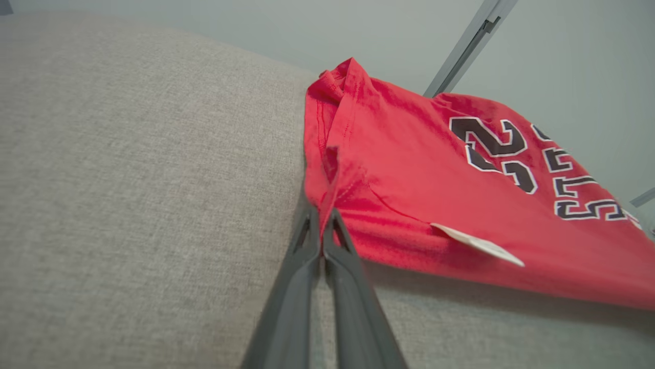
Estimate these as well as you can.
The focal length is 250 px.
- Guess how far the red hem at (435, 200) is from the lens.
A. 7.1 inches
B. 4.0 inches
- A
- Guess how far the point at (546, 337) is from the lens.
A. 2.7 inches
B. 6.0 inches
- B
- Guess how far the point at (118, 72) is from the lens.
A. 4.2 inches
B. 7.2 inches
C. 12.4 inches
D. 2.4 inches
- B
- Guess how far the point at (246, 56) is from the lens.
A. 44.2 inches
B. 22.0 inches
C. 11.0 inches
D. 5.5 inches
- C
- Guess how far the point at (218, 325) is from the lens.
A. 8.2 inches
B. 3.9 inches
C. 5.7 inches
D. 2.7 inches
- B
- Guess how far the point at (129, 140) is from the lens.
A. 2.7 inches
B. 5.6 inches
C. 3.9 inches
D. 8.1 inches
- B
